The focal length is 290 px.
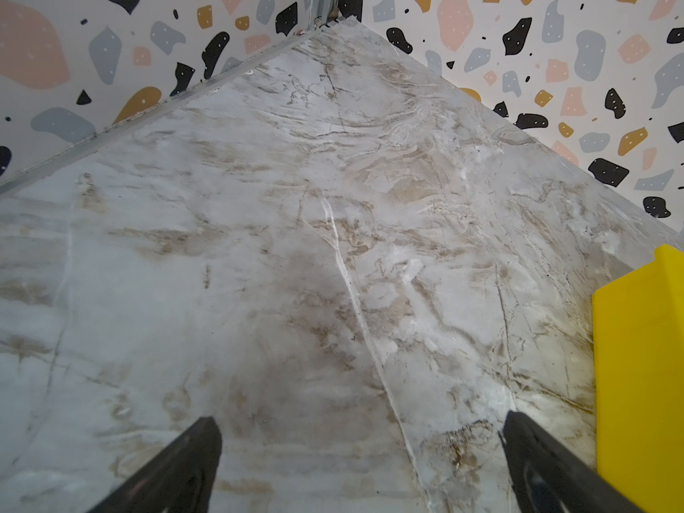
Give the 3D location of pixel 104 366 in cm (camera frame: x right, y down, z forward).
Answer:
(-12.3, 5.4, 15.8)

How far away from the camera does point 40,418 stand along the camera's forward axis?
142 millimetres

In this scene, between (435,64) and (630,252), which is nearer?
(630,252)

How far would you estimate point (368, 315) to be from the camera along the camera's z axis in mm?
210

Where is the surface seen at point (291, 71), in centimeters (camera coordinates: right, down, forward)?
(-5.6, -19.5, 34.0)

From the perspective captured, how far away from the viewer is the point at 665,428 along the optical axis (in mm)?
165

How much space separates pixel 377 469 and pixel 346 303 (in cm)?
9.8

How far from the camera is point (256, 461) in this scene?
0.15 metres

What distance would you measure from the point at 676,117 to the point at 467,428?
20.21 inches

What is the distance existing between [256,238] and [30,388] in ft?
0.44

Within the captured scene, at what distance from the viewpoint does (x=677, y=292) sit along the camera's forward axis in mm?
204

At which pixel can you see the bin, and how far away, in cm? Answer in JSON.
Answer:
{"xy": [677, 378], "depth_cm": 17.2}

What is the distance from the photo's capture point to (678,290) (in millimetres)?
206

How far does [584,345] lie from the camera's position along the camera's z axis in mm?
250

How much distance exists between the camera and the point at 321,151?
0.940 feet

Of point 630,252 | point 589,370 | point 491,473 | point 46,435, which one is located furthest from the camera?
point 630,252

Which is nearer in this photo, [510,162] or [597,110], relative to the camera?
[510,162]

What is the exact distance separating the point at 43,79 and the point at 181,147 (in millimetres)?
106
